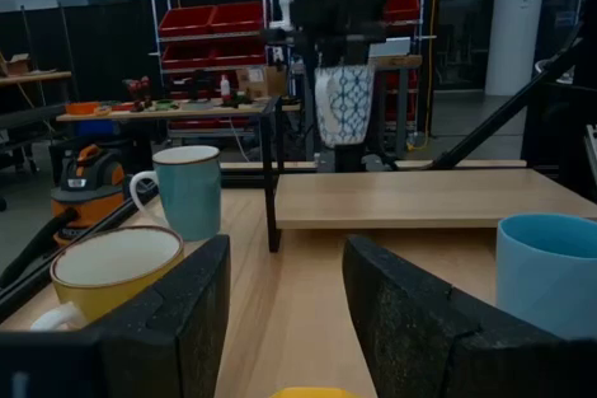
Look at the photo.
How far is the yellow mug near <108, 266> in front of your fingers, counting only the gripper's forward direction? -> Roughly 15.4 cm ahead of the tips.
Compute the distance between the fingertips and the pale teal mug near <588, 282>. -> Around 30.5 cm, I'd say.
Can you confirm the yellow mug near <108, 266> lies to the right of the end effector? Reply YES or NO. -> NO
What vertical correction in the tool frame aligns the tool tip with the yellow mug near <108, 266>? -> 9.6 cm down in the wrist view.
